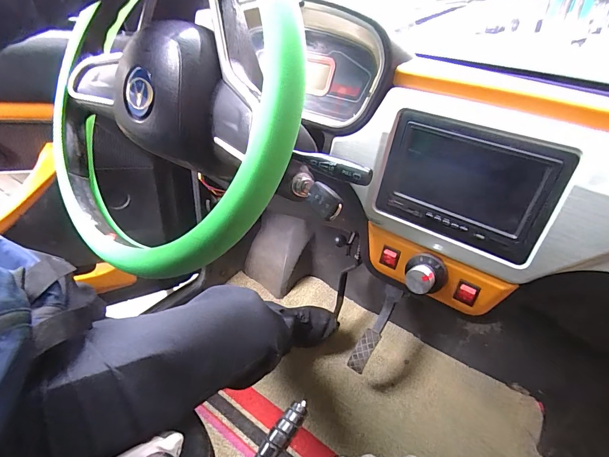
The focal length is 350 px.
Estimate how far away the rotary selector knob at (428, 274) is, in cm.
47.0
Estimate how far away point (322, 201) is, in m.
0.434
